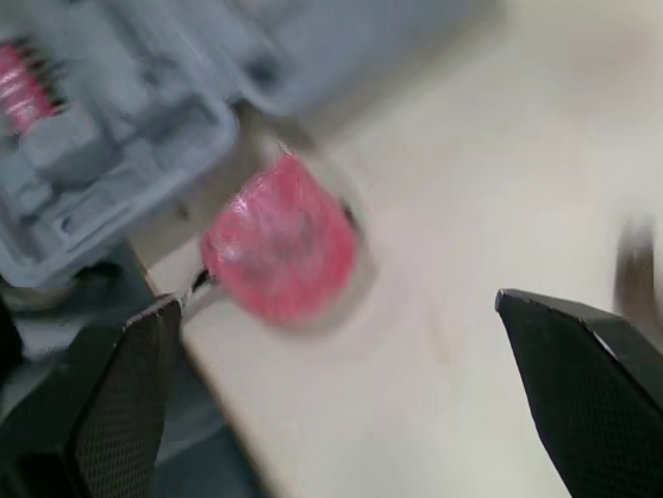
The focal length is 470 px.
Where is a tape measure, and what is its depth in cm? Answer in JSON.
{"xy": [280, 238], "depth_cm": 18.9}
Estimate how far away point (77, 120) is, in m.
0.203
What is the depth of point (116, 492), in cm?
6.4
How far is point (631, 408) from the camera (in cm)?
6.2
